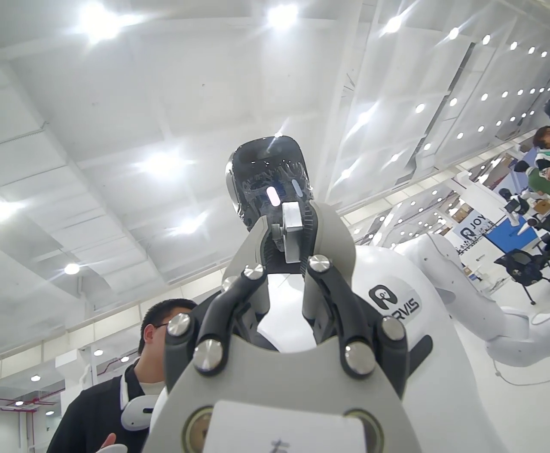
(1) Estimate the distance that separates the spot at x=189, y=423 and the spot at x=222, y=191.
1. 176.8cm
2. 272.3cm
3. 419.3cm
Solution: 3.
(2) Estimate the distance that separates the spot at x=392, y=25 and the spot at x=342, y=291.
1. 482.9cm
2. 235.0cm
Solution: 1.
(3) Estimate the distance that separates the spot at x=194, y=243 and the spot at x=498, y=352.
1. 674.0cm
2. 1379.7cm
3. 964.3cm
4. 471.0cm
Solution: 4.
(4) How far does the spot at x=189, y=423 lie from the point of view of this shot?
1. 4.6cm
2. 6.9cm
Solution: 1.
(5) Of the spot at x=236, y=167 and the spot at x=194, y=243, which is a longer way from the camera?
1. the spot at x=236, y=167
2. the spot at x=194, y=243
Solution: 2.
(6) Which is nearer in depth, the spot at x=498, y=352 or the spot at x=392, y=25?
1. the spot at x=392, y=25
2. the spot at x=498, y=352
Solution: 2.
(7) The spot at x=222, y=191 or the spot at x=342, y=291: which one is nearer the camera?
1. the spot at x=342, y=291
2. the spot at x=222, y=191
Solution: 1.
